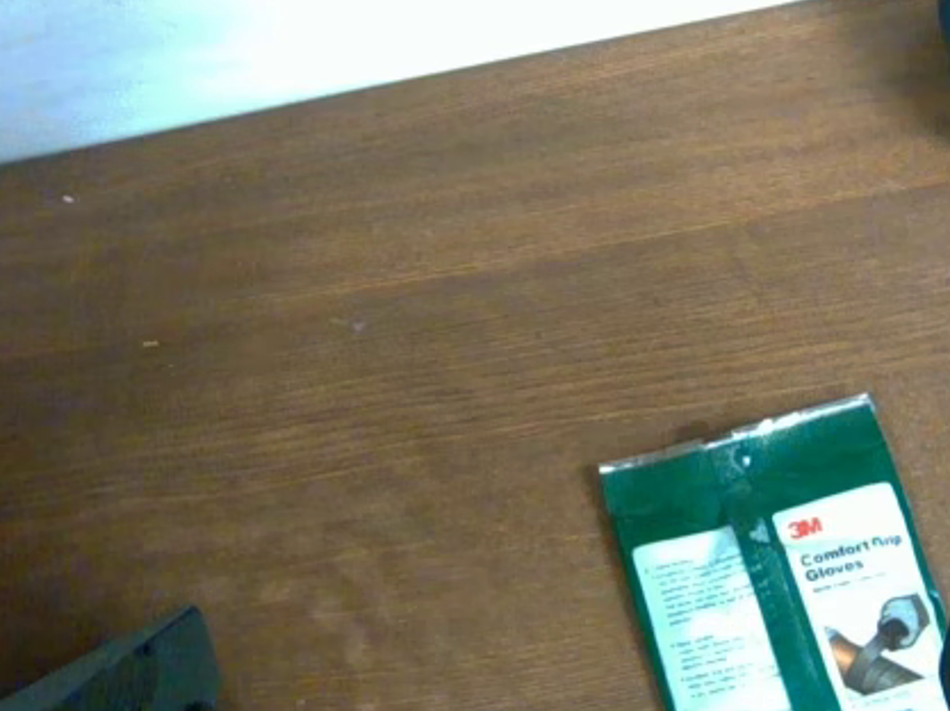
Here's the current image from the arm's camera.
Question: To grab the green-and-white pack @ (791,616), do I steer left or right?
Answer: right

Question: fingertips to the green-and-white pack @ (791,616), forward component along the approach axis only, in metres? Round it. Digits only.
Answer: 0.19

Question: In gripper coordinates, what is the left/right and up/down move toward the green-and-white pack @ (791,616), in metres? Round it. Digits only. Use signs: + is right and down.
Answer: [0.10, 0.18]

